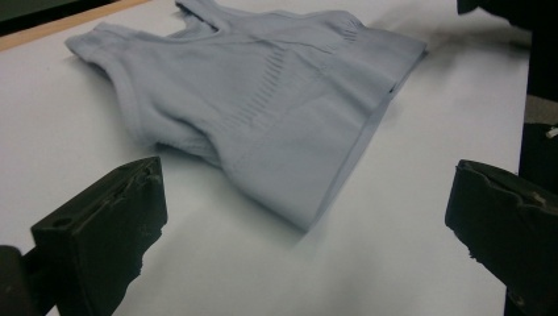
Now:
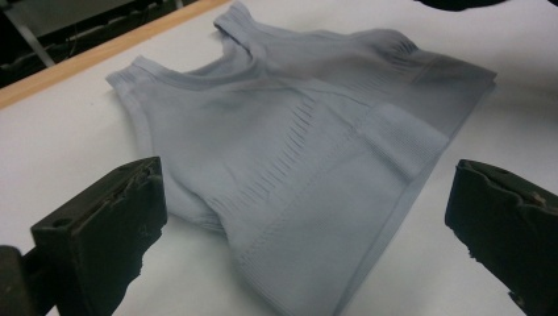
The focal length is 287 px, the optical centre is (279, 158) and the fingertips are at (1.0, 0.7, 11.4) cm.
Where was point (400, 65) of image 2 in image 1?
[351, 36]
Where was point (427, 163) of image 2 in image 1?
[382, 99]
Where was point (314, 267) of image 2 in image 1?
[298, 177]
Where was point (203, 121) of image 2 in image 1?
[181, 67]
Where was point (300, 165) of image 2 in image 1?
[277, 99]
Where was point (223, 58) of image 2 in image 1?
[187, 29]
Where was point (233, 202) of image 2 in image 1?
[220, 124]
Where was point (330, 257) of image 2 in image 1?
[311, 169]
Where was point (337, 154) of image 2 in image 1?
[308, 91]
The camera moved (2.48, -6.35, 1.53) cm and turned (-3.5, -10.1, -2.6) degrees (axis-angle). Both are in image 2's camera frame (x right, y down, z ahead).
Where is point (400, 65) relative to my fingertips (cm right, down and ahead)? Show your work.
Same point in image 1: (351, 36)
Lens distortion: small
Without the rotation = (351, 36) rotated by (3.5, 10.1, 2.6) degrees = (418, 11)
Shift in y = 11 − 65 = -54 px
Pixels from centre = 11 − 158 = -147 px
Depth = (focal length × move down − pixels from centre × move ahead) ÷ shift = (287 × (-6.35) − (-147) × 1.53) ÷ (-54) = (-1822.45 − (-224.91)) ÷ (-54) = -1597.54 ÷ (-54) = 29.6 cm
Right of the camera ≈ 12.6 cm
Down from the camera ≈ -9.7 cm
From the fingertips = (right, down, depth) − fingertips = (12.6, -9.7, 29.6) − (1.0, 0.7, 11.4) = (11.6, -10.4, 18.2) cm
Between the fingers? no
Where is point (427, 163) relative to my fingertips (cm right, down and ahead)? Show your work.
Same point in image 1: (382, 99)
Lens distortion: small
Without the rotation = (382, 99) rotated by (3.5, 10.1, 2.6) degrees = (449, 81)
Shift in y = 81 − 163 = -82 px
Pixels from centre = 81 − 158 = -77 px
Depth = (focal length × move down − pixels from centre × move ahead) ÷ shift = (287 × (-6.35) − (-77) × 1.53) ÷ (-82) = (-1822.45 − (-117.81)) ÷ (-82) = -1704.64 ÷ (-82) = 20.8 cm
Right of the camera = (x − centre x) × depth ÷ focal length = (427 − 279) × 20.8 ÷ 287 = 10.7 cm
Down from the camera = (y − centre y) × depth ÷ focal length = (163 − 158) × 20.8 ÷ 287 = 0.4 cm
From the fingertips = (right, down, depth) − fingertips = (10.7, 0.4, 20.8) − (1.0, 0.7, 11.4) = (9.7, -0.3, 9.4) cm
Between the fingers? no
